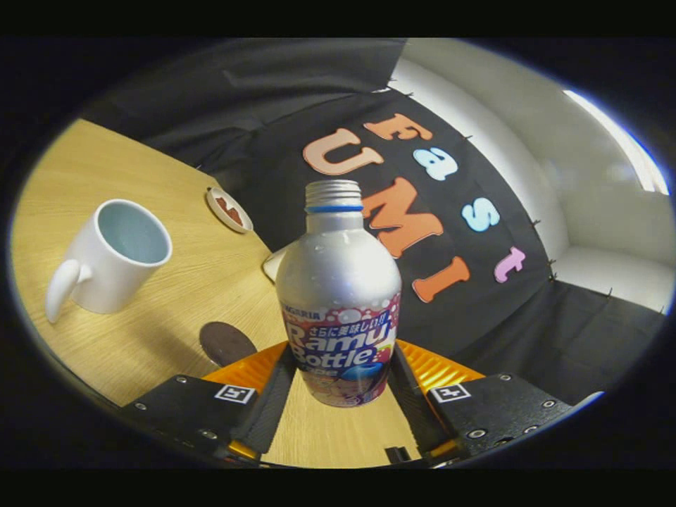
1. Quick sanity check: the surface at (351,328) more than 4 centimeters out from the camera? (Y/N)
Y.
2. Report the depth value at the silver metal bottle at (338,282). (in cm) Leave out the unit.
9.4
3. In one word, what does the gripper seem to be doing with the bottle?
Grasping
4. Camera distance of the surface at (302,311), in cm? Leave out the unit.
9.9
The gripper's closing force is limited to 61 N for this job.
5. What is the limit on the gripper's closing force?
The closing force is limited to 61 N.
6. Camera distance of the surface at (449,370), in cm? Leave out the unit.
8.9
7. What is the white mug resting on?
The white mug is on the wooden table.
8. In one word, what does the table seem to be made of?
Wood
